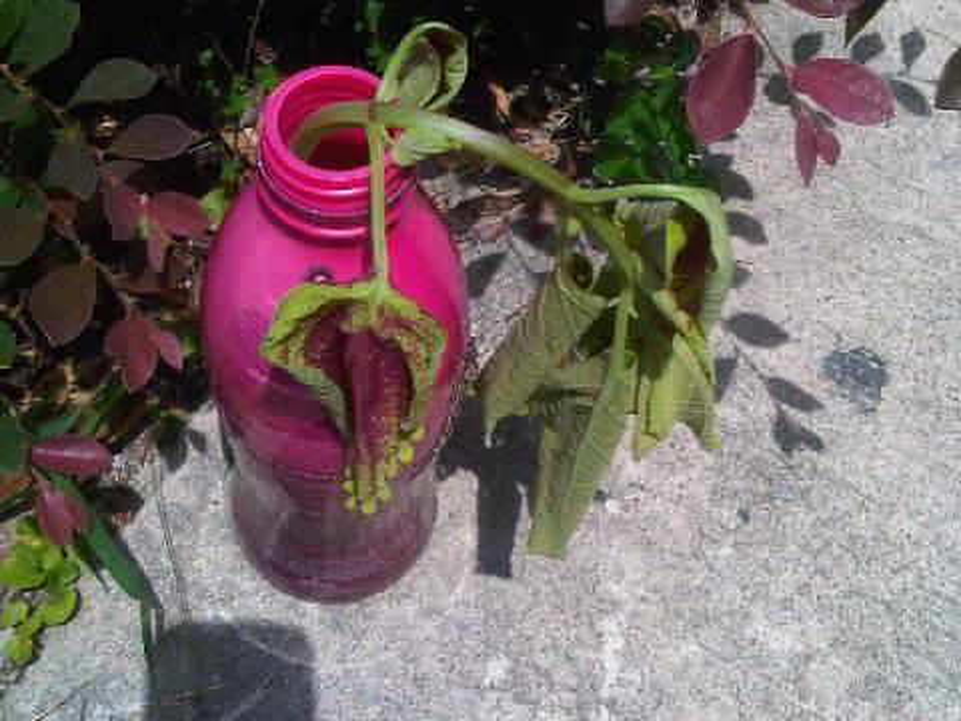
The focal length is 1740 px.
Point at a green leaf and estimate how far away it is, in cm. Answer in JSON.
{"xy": [577, 453], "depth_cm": 50.5}
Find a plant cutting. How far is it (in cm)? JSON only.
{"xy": [563, 333], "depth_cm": 48.5}
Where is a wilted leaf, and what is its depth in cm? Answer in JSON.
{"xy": [361, 373], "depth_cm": 46.4}
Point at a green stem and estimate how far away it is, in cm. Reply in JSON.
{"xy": [379, 213], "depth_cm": 45.2}
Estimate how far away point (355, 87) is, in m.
0.493
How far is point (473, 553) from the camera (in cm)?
64.3
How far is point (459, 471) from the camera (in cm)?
66.2
